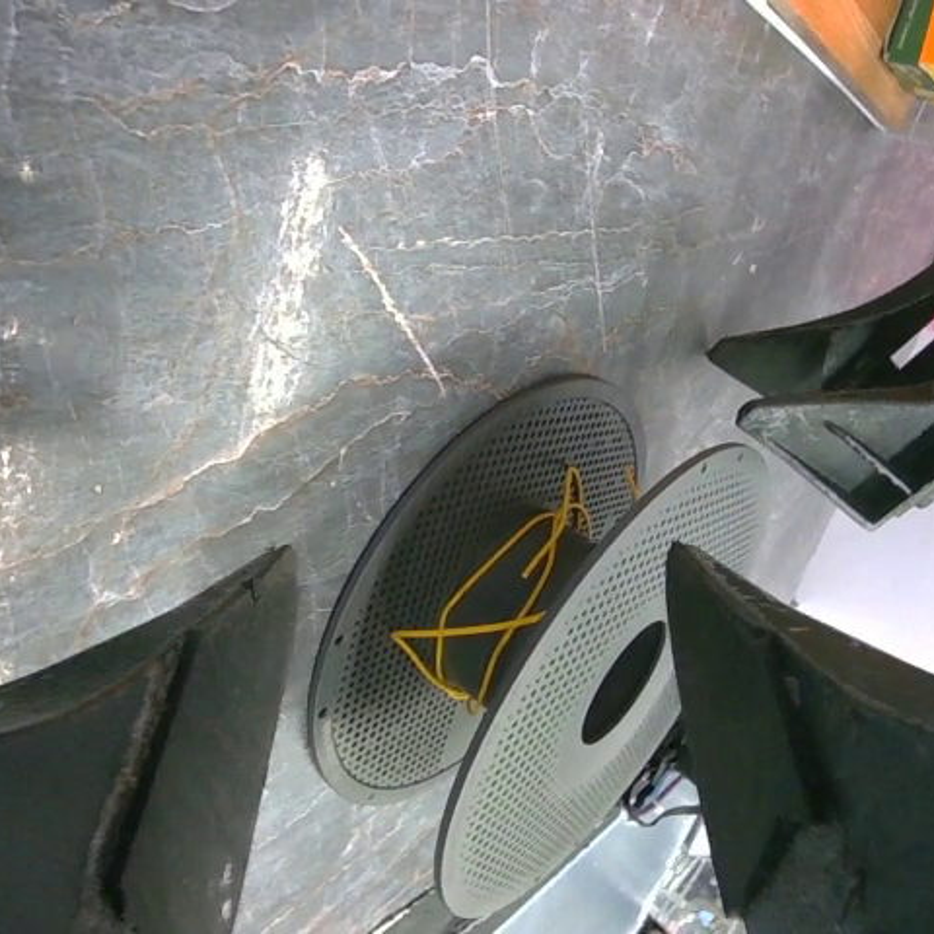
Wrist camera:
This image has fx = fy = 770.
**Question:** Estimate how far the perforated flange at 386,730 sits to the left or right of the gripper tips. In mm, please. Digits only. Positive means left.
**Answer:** 38

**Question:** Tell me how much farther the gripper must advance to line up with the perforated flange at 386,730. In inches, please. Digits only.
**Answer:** 1.3

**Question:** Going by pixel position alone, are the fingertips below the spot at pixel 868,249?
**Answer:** yes

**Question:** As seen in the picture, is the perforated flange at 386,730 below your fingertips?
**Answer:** yes

